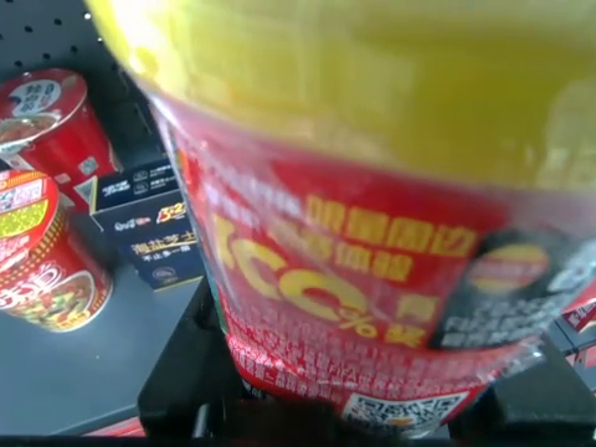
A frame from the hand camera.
The spot at (42, 196) and the spot at (24, 78): which of them is farther from the lens? Answer in JSON.
=> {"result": "spot at (24, 78)"}
Between the spot at (41, 283) and the spot at (123, 303), what's closest to the camera? Answer in JSON.
=> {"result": "spot at (41, 283)"}
Could you check if the spot at (119, 121) is closer to the camera than 10 inches? Answer in JSON.
=> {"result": false}
Range to the spot at (27, 350) (inches)? Answer in JSON.
=> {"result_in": 13}
depth from camera for the spot at (68, 54)
Report lengths in inches. Answer in JSON.
=> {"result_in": 14}
